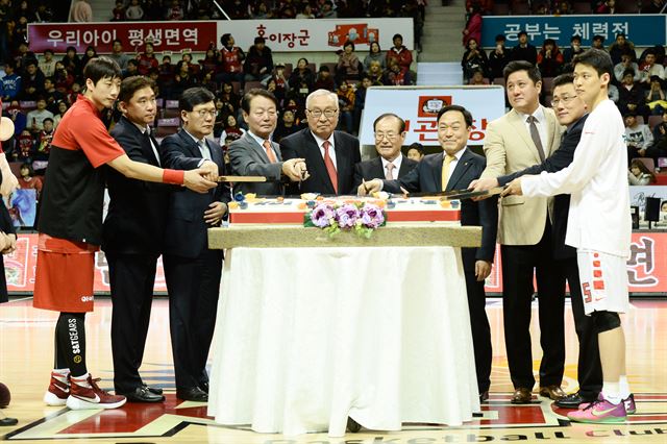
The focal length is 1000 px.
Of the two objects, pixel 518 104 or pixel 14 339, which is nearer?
pixel 518 104

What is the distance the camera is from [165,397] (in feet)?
19.6

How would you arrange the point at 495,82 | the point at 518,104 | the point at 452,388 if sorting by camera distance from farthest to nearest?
the point at 495,82 → the point at 518,104 → the point at 452,388

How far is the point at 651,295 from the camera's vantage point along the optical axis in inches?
470

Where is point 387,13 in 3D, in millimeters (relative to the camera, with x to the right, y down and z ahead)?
(1069, -4162, 19891)

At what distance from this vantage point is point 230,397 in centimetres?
498

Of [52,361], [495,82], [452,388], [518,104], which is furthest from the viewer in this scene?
[495,82]

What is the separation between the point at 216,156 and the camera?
6.18 metres

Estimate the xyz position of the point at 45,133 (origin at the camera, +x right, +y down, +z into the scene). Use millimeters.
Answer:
(-4973, -1520, 17234)

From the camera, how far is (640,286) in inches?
466

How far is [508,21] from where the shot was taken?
19594 mm

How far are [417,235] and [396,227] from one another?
11 cm

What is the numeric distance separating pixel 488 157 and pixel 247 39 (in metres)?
14.7

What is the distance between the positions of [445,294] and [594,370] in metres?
1.17

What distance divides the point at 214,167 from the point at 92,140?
0.69 m

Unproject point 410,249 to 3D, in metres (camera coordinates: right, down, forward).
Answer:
(0.38, 0.14, 4.89)

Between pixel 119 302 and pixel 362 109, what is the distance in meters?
11.8

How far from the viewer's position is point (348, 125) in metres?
16.9

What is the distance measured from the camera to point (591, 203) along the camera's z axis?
5180 mm

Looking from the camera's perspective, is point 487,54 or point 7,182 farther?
point 487,54

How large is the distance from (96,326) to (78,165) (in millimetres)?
4207

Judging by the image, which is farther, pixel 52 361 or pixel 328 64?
pixel 328 64

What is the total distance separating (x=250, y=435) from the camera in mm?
4812
